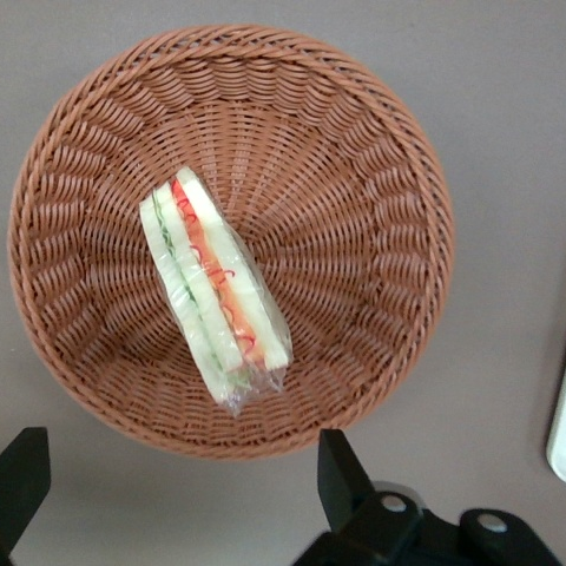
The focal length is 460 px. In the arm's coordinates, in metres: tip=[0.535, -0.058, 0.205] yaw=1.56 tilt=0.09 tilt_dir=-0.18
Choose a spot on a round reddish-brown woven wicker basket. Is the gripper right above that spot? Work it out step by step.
Round reddish-brown woven wicker basket: pixel (370, 176)
Where the gripper would land: (200, 342)
Gap right in the picture ≈ 0.114 m
Gap up in the picture ≈ 0.087 m
Picture right, in the arm's axes = (cos(yaw), sin(yaw)) = (cos(1.56), sin(1.56)) = (0.011, 1.000)
Picture up, in the arm's axes = (-sin(yaw), cos(yaw)) = (-1.000, 0.011)
Move = gap right · picture right + gap up · picture up = 0.114 · (0.011, 1.000) + 0.087 · (-1.000, 0.011) = (-0.086, 0.115) m
Target = tip + move = (0.535, -0.058) + (-0.086, 0.115) = (0.449, 0.057) m
Length of the move = √((-0.086)² + 0.115²) = 0.144 m
Lined up (within 0.02 m)? 0.144 ≥ 0.02, so no
